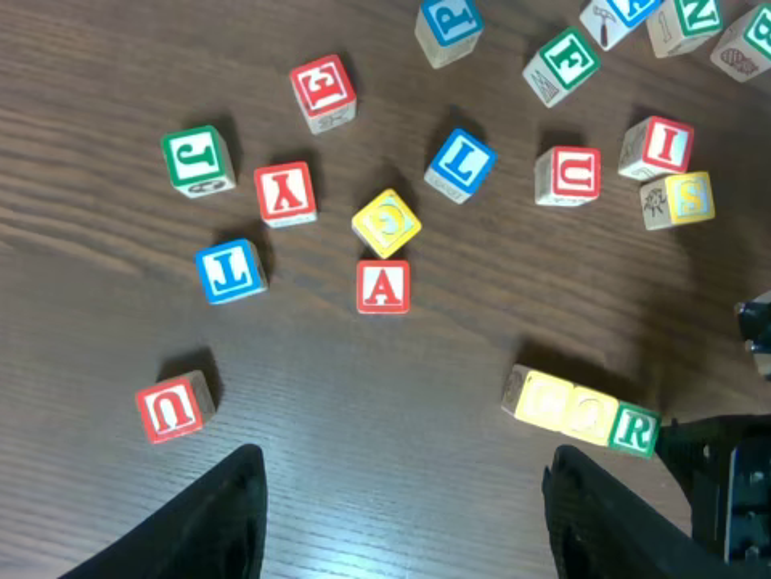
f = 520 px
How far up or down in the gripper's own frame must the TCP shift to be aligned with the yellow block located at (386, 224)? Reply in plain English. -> The up/down move of the end effector in its own frame that lines it up with the yellow block located at (386, 224) is 28 mm down.
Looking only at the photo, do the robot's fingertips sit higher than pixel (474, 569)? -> Yes.
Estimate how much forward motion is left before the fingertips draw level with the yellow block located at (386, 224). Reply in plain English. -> Along the tool axis, the yellow block located at (386, 224) sits beyond the tool tip by 219 mm.
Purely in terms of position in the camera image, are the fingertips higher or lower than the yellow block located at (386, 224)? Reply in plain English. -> In the camera image, the fingertips appear lower than the yellow block located at (386, 224).
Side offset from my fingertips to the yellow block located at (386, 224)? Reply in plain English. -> Compared with the fingertips, the yellow block located at (386, 224) sits off to the side by 9 mm to the left.
